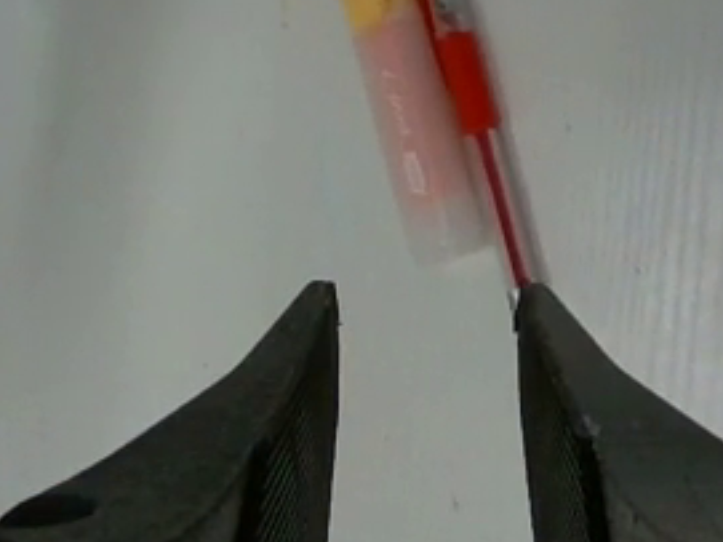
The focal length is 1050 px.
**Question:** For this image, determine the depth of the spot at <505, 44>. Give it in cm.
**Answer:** 29cm.

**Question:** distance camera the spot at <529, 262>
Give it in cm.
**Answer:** 30cm.

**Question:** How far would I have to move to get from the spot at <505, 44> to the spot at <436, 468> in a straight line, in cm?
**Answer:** 13cm.

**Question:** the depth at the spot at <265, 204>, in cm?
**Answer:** 35cm.

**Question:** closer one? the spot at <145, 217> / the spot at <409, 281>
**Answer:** The spot at <409, 281>.

